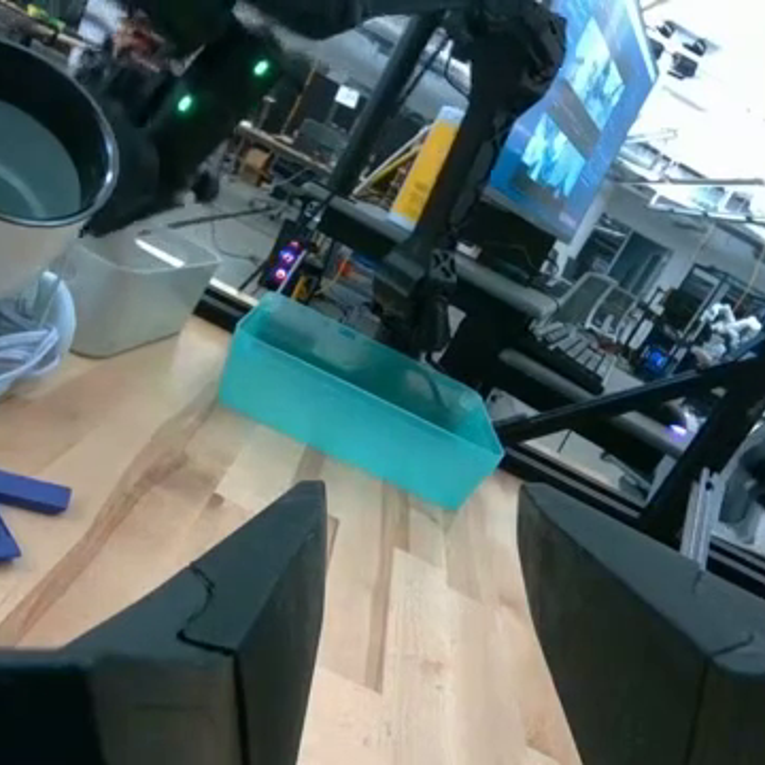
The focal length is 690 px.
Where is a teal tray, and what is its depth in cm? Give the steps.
Position in the image: (324, 383)
Edges: (235, 340), (492, 468)
Size in the image = √((492 − 235)² + (468 − 340)²) = 287 px
Physical size ≈ 23.6 cm
Depth = focal length × physical size / size in the image = 690 × 23.6 / 287 = 56.7 cm
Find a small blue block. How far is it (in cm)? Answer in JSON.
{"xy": [26, 491], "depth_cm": 32.7}
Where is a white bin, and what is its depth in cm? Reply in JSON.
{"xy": [134, 277], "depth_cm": 53.7}
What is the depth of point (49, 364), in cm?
44.5
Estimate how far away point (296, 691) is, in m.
0.083
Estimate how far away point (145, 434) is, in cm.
45.4
